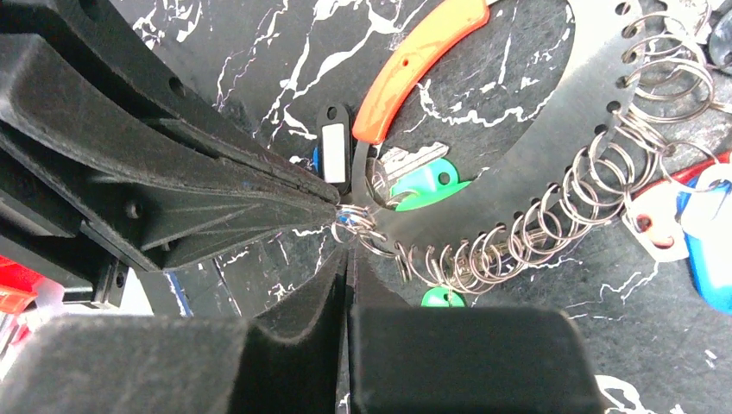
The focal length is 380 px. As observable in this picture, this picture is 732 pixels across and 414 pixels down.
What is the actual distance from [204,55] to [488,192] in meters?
0.21

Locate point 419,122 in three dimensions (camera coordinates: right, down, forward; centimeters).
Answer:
(2.5, -4.1, 17.3)

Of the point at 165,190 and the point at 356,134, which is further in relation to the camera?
the point at 356,134

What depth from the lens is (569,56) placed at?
0.14 meters

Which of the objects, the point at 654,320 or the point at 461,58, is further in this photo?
the point at 461,58

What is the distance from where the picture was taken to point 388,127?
17.7cm

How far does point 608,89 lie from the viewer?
130mm

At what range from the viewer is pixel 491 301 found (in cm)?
16.7

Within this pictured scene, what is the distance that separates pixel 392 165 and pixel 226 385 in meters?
0.16

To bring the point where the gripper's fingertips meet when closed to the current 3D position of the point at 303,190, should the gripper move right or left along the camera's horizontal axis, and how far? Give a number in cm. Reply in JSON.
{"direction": "left", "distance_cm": 1.9}

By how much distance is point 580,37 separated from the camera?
0.13 meters

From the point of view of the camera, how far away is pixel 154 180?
10.8 centimetres

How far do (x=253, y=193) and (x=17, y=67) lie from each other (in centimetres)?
7.2

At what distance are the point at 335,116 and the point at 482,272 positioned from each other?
0.11 meters

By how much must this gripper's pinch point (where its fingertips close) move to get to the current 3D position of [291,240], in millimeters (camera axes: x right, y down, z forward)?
(-39, 1, 84)

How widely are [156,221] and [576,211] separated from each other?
0.526ft

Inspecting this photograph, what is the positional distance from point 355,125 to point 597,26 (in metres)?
0.10

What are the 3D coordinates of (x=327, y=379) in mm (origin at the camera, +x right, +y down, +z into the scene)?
(-7, 29, 65)

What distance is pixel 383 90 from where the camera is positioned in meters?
0.17

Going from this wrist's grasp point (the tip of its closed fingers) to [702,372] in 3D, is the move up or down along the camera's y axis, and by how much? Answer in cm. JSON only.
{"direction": "down", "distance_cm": 3.9}

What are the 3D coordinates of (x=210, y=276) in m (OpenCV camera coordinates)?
(-0.124, 0.052, 0.295)

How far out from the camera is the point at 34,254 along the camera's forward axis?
0.11 meters

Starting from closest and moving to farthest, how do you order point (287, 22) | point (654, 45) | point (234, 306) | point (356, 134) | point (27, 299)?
point (654, 45), point (356, 134), point (287, 22), point (234, 306), point (27, 299)

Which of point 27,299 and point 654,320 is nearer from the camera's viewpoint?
point 654,320

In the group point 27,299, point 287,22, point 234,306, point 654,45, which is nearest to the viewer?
point 654,45

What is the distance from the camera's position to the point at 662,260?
127 mm

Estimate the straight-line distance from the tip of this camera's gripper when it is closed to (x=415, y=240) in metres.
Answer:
0.04
